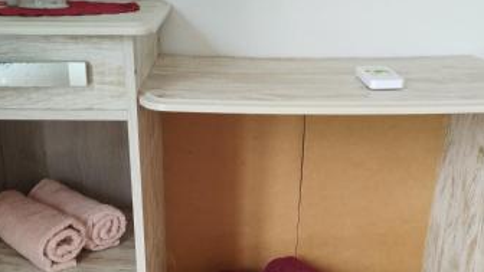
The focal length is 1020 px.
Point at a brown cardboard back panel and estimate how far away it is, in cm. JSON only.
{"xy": [301, 195], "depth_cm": 215.2}
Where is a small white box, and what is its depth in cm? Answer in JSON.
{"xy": [379, 78], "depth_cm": 179.9}
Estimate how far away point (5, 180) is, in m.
2.139
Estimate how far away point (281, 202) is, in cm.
215.9
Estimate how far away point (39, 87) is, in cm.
173.6
